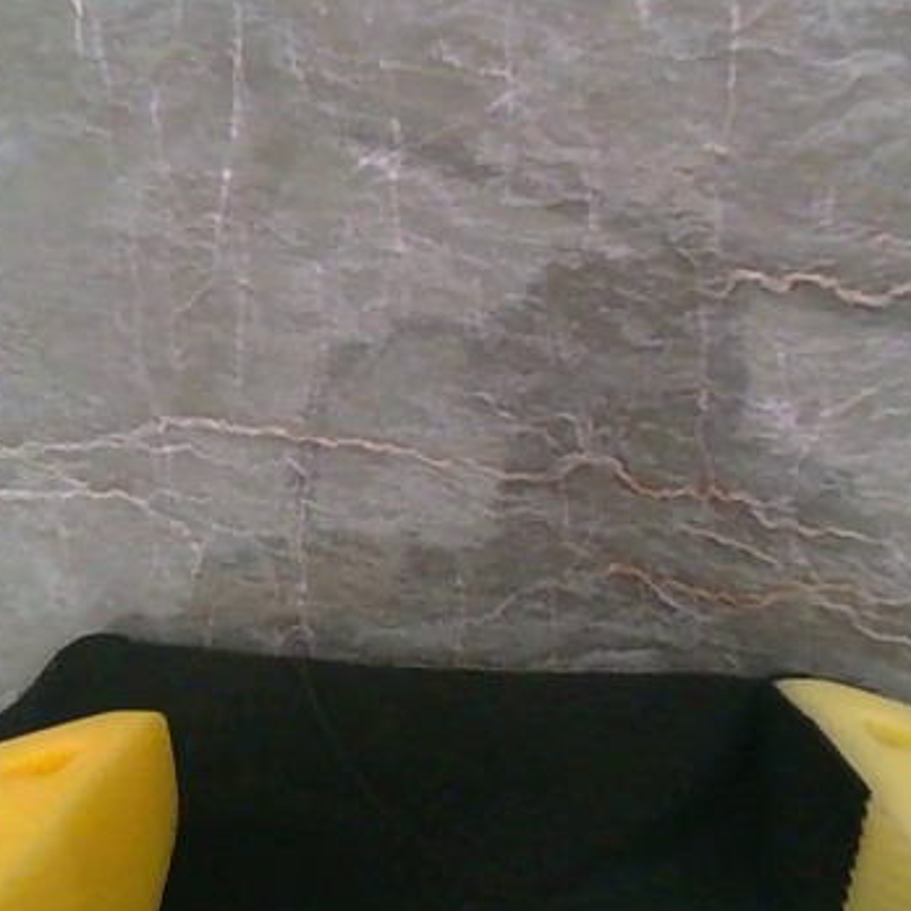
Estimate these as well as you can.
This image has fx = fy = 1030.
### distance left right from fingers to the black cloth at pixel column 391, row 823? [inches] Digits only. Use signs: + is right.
-0.3

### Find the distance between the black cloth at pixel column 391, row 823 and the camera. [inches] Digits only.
3.9

